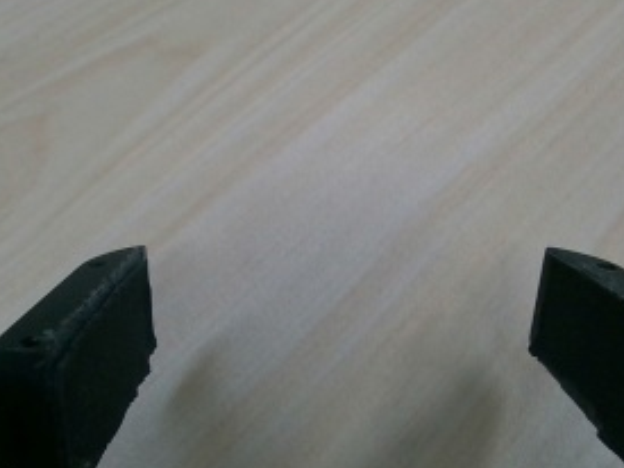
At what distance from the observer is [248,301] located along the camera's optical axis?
124mm

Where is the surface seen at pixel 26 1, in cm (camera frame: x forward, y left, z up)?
(18.2, 10.7, 8.7)

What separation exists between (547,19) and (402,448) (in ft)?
0.495

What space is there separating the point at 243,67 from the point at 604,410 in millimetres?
138

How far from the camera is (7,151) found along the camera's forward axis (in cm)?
14.8

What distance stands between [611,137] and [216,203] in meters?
0.118

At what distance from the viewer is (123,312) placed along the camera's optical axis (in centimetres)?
8.2

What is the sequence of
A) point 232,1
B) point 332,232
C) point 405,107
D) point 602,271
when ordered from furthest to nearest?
point 232,1, point 405,107, point 332,232, point 602,271

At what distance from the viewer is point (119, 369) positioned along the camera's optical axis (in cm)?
8.0

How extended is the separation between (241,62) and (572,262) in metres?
0.121

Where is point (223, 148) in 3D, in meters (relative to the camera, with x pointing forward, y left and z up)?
(0.148, 0.027, 0.025)

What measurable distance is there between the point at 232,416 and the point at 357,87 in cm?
10.6

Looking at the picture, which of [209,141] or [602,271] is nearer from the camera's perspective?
[602,271]

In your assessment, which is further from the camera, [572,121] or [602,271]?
[572,121]

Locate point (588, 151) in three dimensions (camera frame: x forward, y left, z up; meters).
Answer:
(0.146, -0.081, 0.024)

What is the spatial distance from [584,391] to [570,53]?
0.125 meters

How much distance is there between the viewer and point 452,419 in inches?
4.35

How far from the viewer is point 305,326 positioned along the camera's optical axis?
121 millimetres

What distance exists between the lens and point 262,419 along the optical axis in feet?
0.363

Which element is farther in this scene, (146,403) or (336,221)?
(336,221)

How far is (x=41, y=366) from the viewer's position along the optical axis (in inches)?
2.40

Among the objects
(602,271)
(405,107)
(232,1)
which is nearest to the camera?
(602,271)

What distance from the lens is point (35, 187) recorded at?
14.2 centimetres
